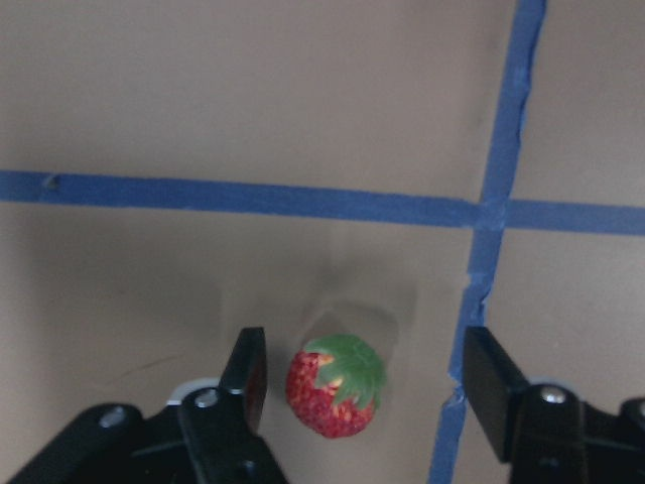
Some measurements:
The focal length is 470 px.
Is the fingertip distance to the strawberry shorter than 50 millimeters? Yes or no?

yes

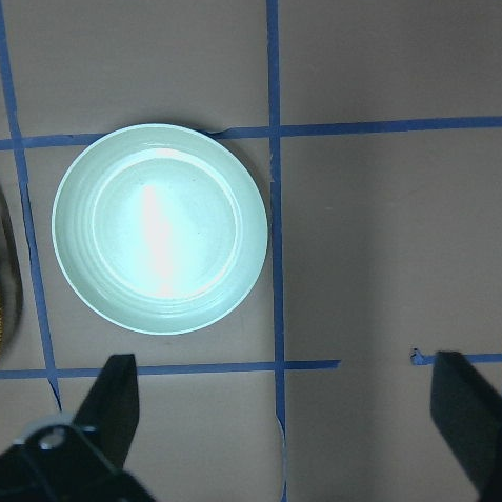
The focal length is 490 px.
Is the fingertip distance to the plate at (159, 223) shorter than 400 millimeters? Yes or no?

yes

